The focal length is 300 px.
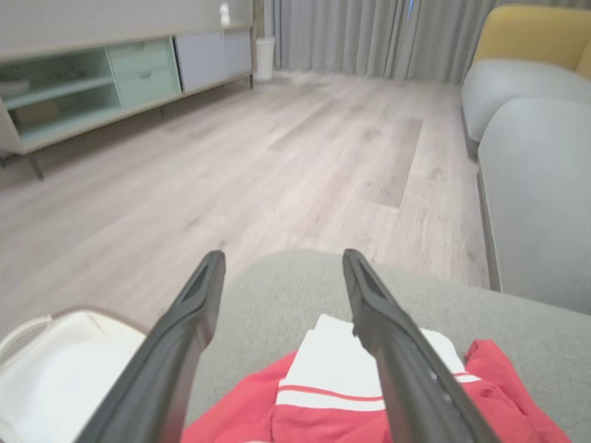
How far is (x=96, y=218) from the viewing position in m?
1.100

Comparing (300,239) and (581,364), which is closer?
(581,364)

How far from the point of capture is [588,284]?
451 millimetres

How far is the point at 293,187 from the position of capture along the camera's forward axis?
4.269 feet

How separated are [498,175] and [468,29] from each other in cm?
267.3

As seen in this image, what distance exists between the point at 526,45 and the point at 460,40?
0.997m

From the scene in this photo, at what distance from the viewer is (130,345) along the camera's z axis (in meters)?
0.551

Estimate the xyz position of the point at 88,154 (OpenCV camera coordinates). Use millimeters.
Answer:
(-1111, -360, 1559)

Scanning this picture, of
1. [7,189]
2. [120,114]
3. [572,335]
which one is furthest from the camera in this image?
[120,114]

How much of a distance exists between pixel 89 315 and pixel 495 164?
1.244 metres

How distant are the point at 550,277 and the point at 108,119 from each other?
1.893 metres

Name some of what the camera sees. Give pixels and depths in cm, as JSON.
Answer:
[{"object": "grey cushion", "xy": [565, 369], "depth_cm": 25.4}, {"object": "crumpled red garment", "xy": [331, 369], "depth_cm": 21.4}, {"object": "basket", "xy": [42, 376], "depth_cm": 49.1}]

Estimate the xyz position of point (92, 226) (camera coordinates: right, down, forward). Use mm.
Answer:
(-743, 18, 1055)

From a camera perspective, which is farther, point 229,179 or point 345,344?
point 229,179

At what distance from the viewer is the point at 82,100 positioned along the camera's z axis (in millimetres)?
1611

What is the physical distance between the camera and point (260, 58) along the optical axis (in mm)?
2875

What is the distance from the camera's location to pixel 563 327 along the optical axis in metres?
0.303

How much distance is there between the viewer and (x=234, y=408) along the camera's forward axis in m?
0.199
